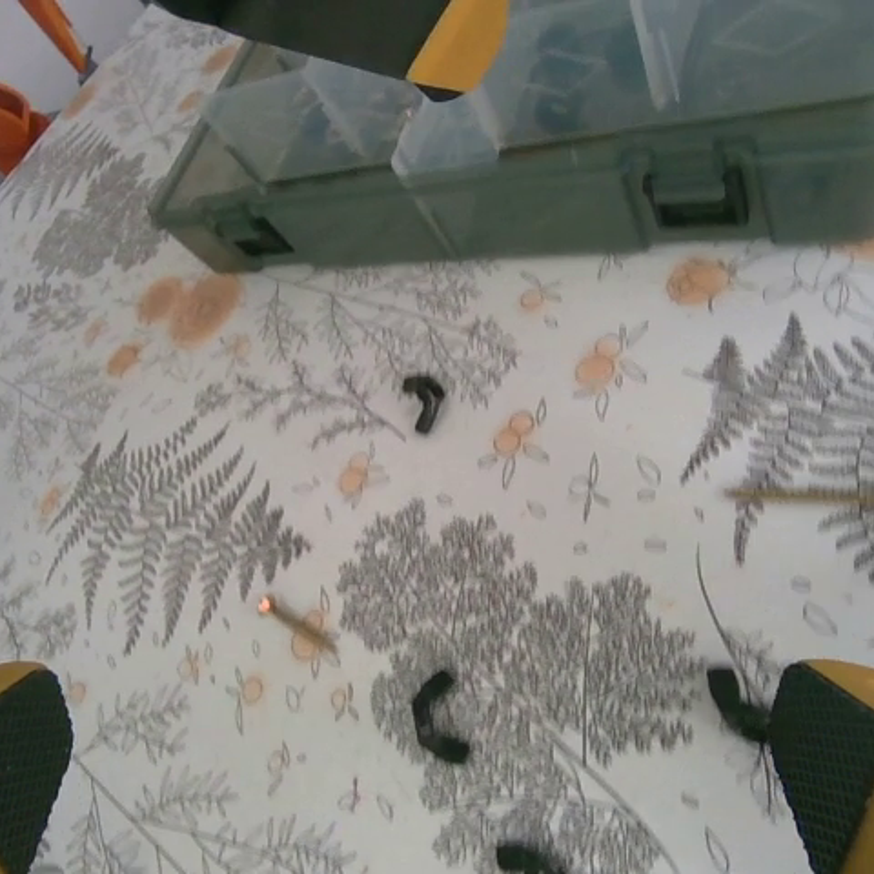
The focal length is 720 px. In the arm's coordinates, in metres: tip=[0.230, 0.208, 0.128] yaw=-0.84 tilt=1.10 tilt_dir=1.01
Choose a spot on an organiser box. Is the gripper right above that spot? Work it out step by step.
Organiser box: pixel (563, 175)
Where the gripper would land: (634, 787)
Offset right in the image ≈ 0.017 m (measured parallel to the ground, though from here the point appears left of the landing spot)
Offset up in the image ≈ 0.166 m
Image right, in the arm's axes = (cos(yaw), sin(yaw)) = (cos(-0.84), sin(-0.84)) = (0.667, -0.745)
Image up, in the arm's axes = (-sin(yaw), cos(yaw)) = (0.745, 0.667)
Move = offset right * image right + offset up * image up = 0.017 * (0.667, -0.745) + 0.166 * (0.745, 0.667) = (0.135, 0.098) m
Goal = tip + move = (0.230, 0.208) + (0.135, 0.098) = (0.365, 0.306) m
Distance to move = sqrt(0.135^2 + 0.098^2) = 0.167 m
Lined up (within 0.02 m)? 0.167 >= 0.02, so no
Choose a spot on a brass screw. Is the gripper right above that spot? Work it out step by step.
Brass screw: pixel (297, 625)
Where the gripper would land: (634, 787)
Offset right in the image ≈ -0.104 m
Offset up in the image ≈ 0.056 m
Image right, in the arm's axes = (cos(yaw), sin(yaw)) = (cos(-0.84), sin(-0.84)) = (0.667, -0.745)
Image up, in the arm's axes = (-sin(yaw), cos(yaw)) = (0.745, 0.667)
Move = offset right * image right + offset up * image up = -0.104 * (0.667, -0.745) + 0.056 * (0.745, 0.667) = (-0.028, 0.115) m
Goal = tip + move = (0.230, 0.208) + (-0.028, 0.115) = (0.202, 0.323) m
Distance to move = sqrt((-0.028)^2 + 0.115^2) = 0.118 m
Lined up (within 0.02 m)? 0.118 >= 0.02, so no
